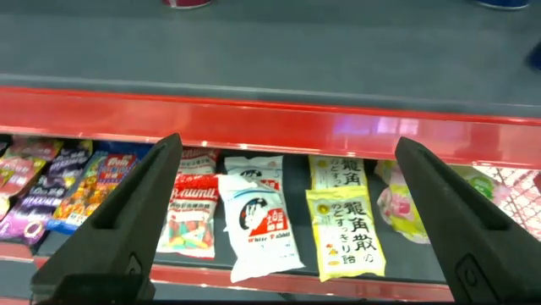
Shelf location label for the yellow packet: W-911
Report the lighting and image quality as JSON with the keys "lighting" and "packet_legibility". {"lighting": "bright enough to see the packets, with reflections on the red shelf edge", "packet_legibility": "large print readable, small print not"}
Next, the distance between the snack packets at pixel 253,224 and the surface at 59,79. 396 millimetres.
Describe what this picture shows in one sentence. Two dark gripper fingers reach toward a grey shelf with red edging that holds colourful snack and candy packets, including white and yellow ones with Asian characters in the middle.
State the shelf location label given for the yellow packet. W-911
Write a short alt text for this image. A robot gripper in front of a store-style shelf of colourful packets.
